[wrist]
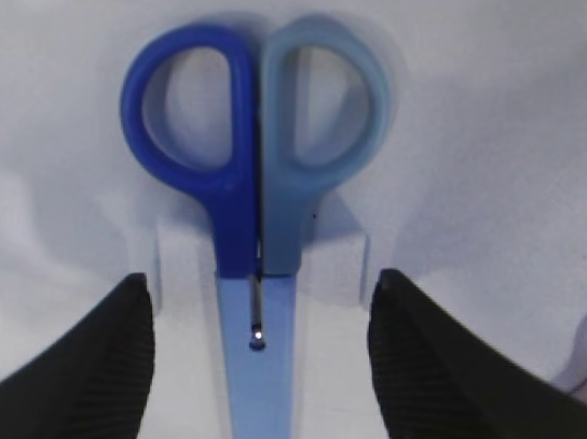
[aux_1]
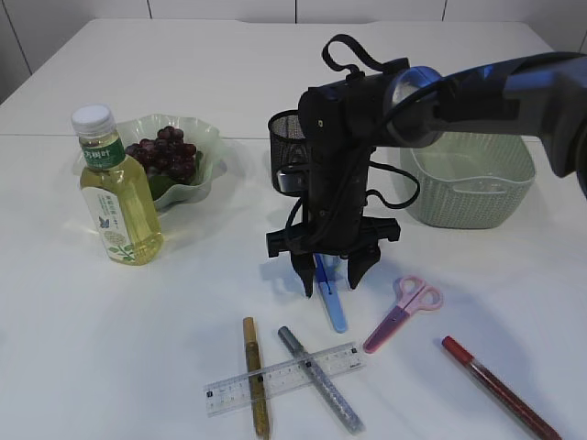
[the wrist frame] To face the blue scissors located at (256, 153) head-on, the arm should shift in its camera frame up.
